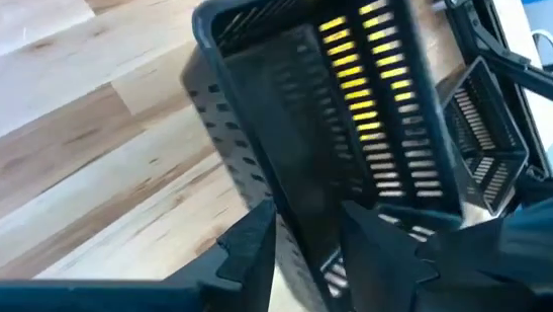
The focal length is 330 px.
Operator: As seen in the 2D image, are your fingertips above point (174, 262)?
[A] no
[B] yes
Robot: B
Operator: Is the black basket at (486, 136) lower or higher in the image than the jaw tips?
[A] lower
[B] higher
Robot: B
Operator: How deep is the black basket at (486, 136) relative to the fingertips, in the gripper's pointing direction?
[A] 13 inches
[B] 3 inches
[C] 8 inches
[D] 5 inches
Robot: A
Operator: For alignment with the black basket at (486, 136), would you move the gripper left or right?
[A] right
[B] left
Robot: A
